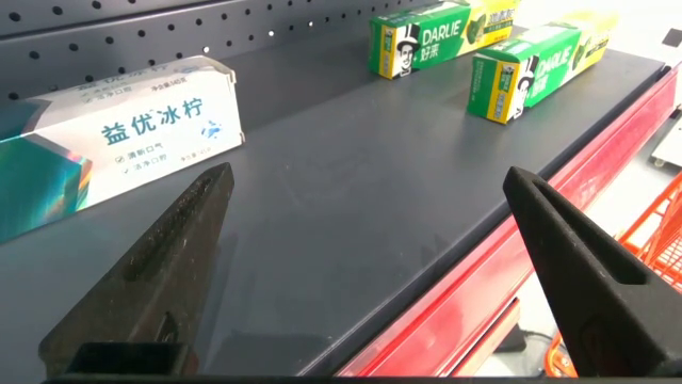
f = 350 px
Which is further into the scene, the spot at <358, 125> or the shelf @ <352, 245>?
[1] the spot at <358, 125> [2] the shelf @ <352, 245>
[1] the spot at <358, 125>
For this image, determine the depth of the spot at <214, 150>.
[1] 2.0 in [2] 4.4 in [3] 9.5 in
[3] 9.5 in
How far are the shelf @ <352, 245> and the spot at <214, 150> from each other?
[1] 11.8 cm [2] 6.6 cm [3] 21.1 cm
[1] 11.8 cm
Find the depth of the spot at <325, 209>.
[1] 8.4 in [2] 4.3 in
[1] 8.4 in
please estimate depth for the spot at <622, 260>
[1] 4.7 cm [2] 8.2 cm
[2] 8.2 cm
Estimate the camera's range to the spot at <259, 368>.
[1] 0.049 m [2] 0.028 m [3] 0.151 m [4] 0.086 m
[3] 0.151 m
